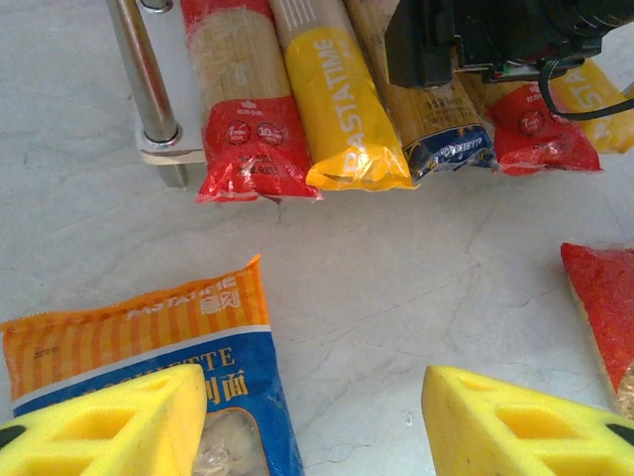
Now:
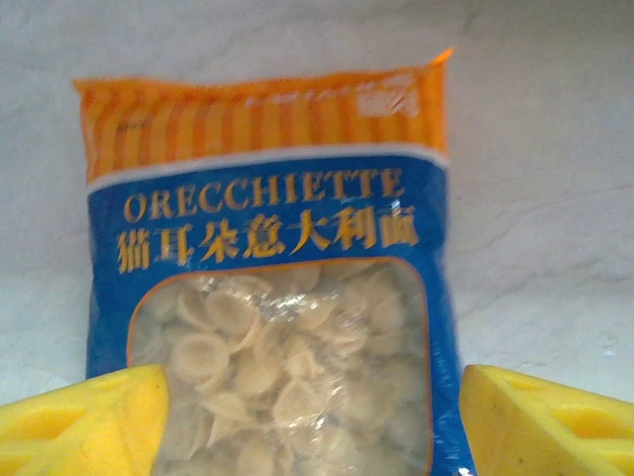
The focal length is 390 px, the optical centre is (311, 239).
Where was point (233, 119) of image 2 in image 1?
[119, 333]
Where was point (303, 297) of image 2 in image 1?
hidden
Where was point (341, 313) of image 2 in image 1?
[207, 452]
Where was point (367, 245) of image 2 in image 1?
[216, 402]
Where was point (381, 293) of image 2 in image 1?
[232, 430]
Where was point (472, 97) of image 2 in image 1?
[290, 266]
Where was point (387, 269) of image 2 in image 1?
[232, 414]
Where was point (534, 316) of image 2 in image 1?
[356, 411]
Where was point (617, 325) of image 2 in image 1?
[411, 403]
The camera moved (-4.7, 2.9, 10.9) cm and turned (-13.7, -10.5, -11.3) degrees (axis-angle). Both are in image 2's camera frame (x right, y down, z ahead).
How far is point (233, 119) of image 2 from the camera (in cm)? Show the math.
In image 1: (119, 333)
Lens distortion: small
Without the rotation = (119, 333) rotated by (13.7, 10.5, 11.3) degrees = (199, 206)
Parallax in y = 206 - 119 = 87 px
Pixels from centre = 206 - 239 = -33 px
Depth = (focal length × move down - pixels from centre × move ahead) / parallax = (390 × 2.9 - (-33) × 10.9) / 87 = (1131 - (-359.7)) / 87 = 1490.7 / 87 = 17.1 cm
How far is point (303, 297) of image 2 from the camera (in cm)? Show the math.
In image 1: hidden, so can't triangulate
Estimated depth ≈ 15.8 cm
